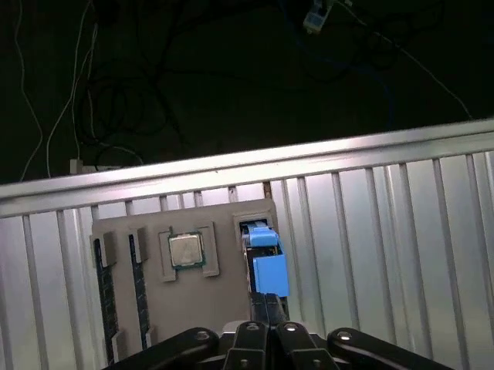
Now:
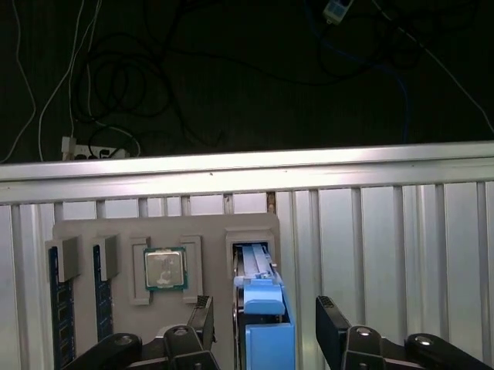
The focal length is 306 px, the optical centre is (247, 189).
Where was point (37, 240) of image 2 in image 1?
[79, 238]
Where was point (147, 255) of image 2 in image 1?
[170, 240]
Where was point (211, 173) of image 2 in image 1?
[216, 171]
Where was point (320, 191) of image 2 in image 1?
[306, 177]
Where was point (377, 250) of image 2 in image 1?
[357, 222]
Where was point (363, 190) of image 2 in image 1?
[340, 173]
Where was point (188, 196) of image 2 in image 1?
[199, 191]
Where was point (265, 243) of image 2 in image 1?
[265, 220]
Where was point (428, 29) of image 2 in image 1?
[401, 31]
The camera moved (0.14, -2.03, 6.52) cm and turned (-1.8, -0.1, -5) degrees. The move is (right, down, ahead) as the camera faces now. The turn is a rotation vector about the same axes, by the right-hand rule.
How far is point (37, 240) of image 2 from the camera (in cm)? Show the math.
Same point in image 1: (79, 238)
Lens distortion: small
With the camera's turn undone = (79, 238) rotated by (1.8, 0.1, 5) degrees = (77, 213)
Parallax in x = 77 - 37 = 40 px
Pixels from centre = 77 - 247 = -170 px
Depth = (focal length * move right - pixels from centre * move ahead) / parallax = (306 * 0.14 - (-170) * 6.52) / 40 = (42.84 - (-1108.4)) / 40 = 1151.24 / 40 = 28.8 cm
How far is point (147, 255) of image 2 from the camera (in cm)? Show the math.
Same point in image 1: (170, 240)
Lens distortion: small
With the camera's turn undone = (170, 240) rotated by (1.8, 0.1, 5) degrees = (167, 223)
Parallax in y = 223 - 255 = -32 px
Pixels from centre = 223 - 189 = 34 px
Depth = (focal length * move down - pixels from centre * move ahead) / parallax = (306 * (-2.03) - 34 * 6.52) / (-32) = (-621.18 - 221.68) / (-32) = -842.86 / (-32) = 26.3 cm
